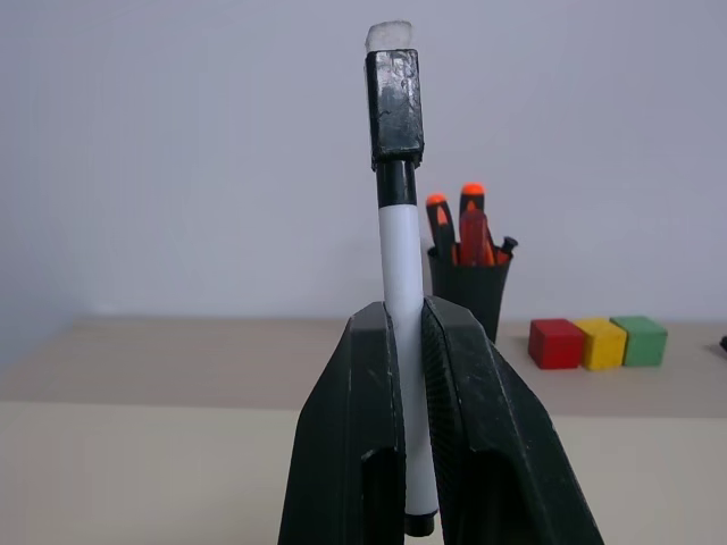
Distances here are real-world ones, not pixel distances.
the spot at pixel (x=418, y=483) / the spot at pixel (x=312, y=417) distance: 0.04 m
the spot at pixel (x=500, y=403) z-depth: 0.06 m
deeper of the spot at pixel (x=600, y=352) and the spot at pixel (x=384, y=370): The spot at pixel (x=600, y=352)
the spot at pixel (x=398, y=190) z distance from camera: 0.10 m
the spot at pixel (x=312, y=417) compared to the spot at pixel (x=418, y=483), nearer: The spot at pixel (x=312, y=417)
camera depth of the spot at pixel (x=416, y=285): 0.10 m
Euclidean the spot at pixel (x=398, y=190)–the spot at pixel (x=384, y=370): 0.05 m
